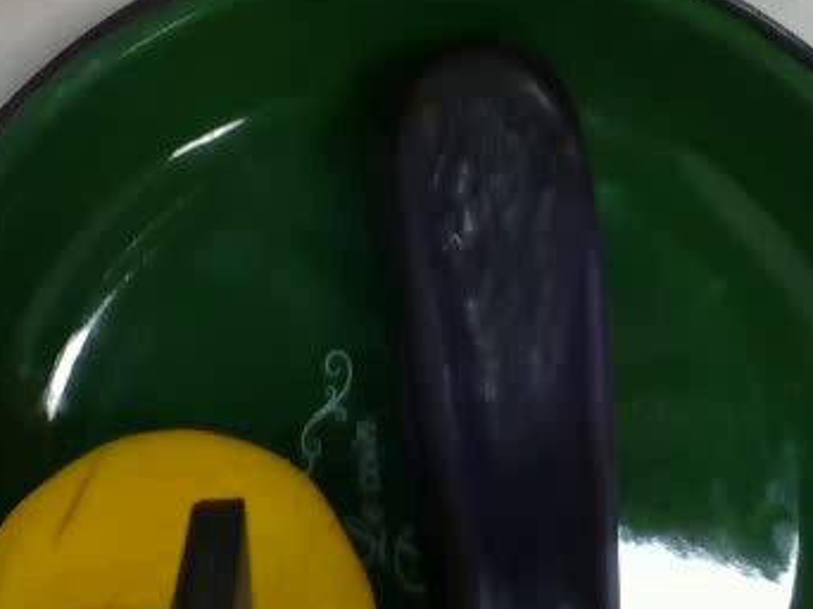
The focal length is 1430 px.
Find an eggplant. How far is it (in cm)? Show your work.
Position in the image: (507, 412)
Edge pixels: (412, 416), (610, 396)
Size in the image = √((610 − 412)² + (416 − 396)²) = 199 px
Actual size ≈ 3.5 cm
Distance = focal length × actual size / size in the image = 1430 × 3.5 / 199 = 25.2 cm
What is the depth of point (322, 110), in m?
0.282
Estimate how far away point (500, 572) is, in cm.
25.0
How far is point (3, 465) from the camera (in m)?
0.273
